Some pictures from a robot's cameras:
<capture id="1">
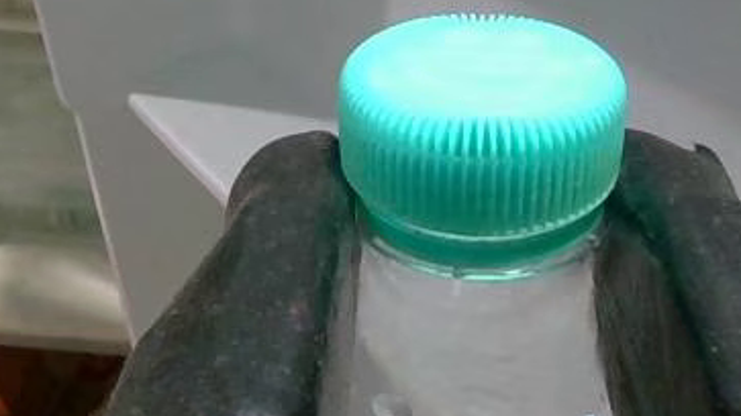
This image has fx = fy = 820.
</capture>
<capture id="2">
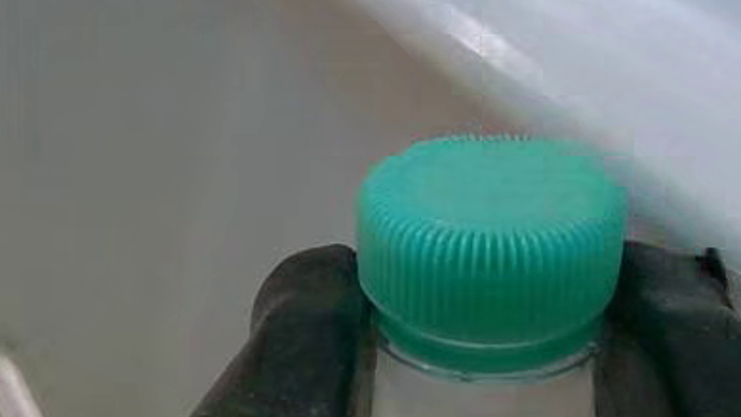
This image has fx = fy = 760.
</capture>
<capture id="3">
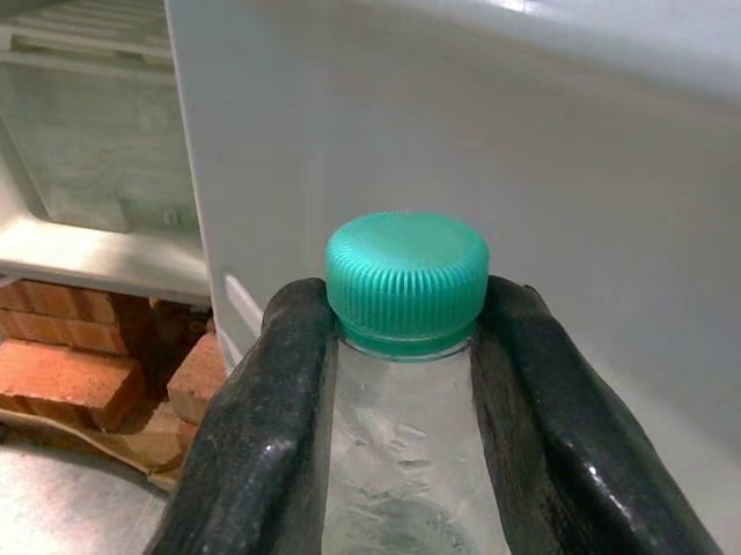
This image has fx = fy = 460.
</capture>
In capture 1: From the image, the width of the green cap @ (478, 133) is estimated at 2.8 cm.
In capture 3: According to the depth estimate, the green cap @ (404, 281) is 7.3 cm from the camera.
